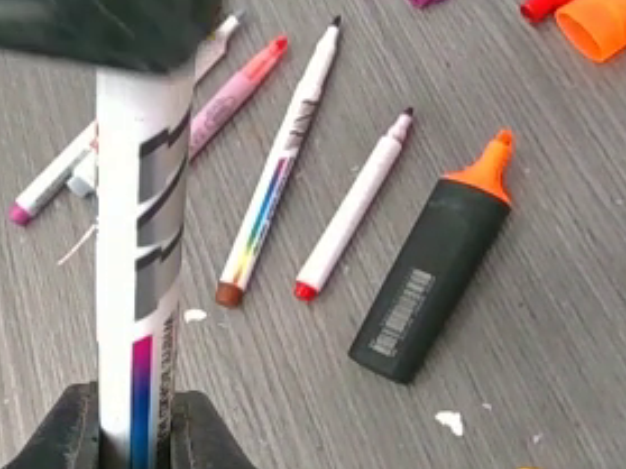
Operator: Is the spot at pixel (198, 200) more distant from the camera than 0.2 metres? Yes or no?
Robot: Yes.
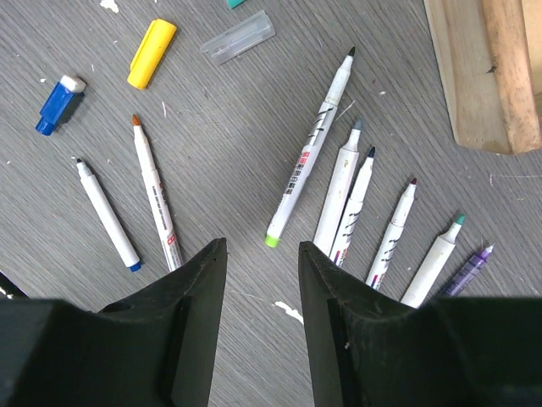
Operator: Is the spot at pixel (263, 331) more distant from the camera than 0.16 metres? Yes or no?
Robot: Yes.
